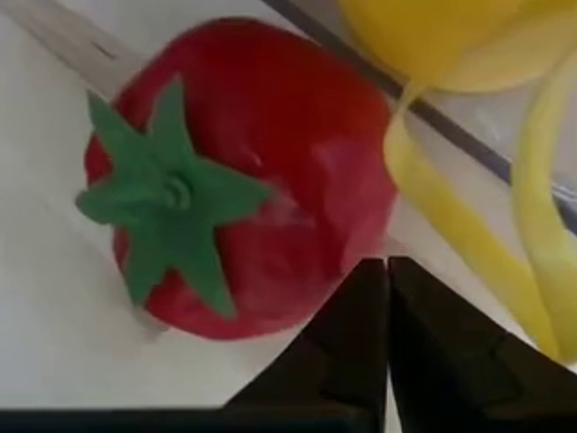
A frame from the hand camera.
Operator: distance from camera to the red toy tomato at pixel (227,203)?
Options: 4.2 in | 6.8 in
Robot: 4.2 in
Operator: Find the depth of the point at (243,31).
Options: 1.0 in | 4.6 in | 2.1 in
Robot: 4.6 in
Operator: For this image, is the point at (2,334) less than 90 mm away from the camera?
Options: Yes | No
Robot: No
